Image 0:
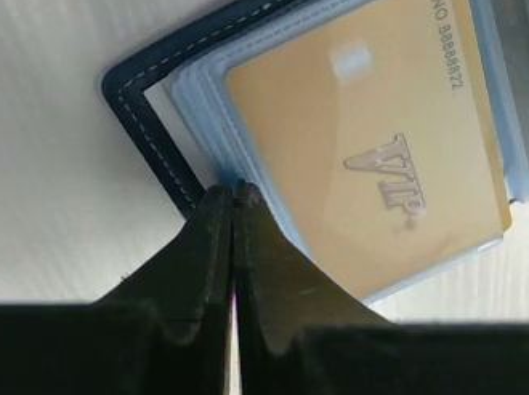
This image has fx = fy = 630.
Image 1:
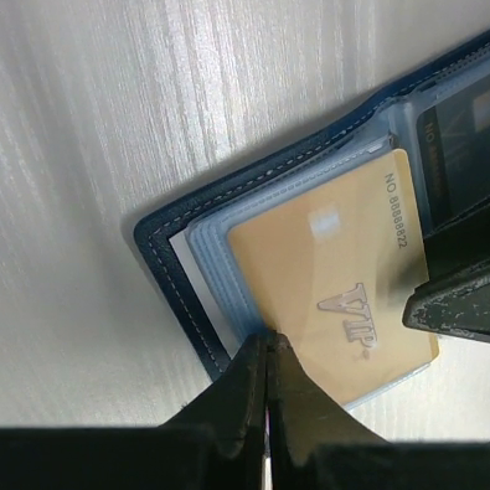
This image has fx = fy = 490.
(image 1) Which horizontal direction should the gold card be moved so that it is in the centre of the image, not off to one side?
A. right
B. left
B.
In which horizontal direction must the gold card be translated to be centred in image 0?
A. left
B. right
A.
